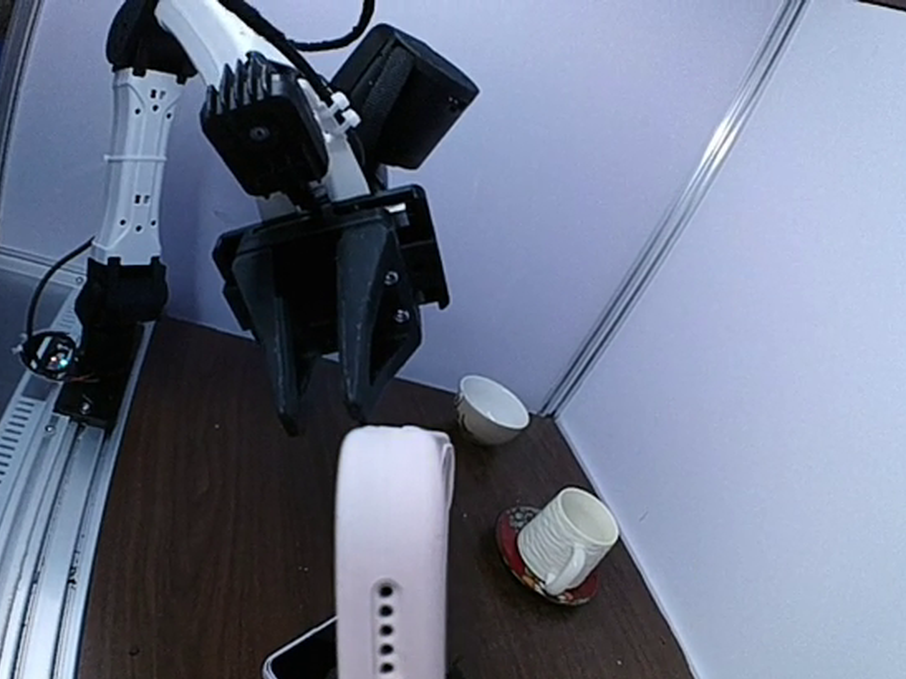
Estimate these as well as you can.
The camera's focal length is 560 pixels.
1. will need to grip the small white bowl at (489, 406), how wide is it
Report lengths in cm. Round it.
Approx. 12 centimetres.
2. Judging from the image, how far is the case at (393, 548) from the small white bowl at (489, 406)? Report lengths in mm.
Approx. 793 millimetres.
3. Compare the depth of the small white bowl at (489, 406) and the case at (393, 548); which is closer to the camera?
The case.
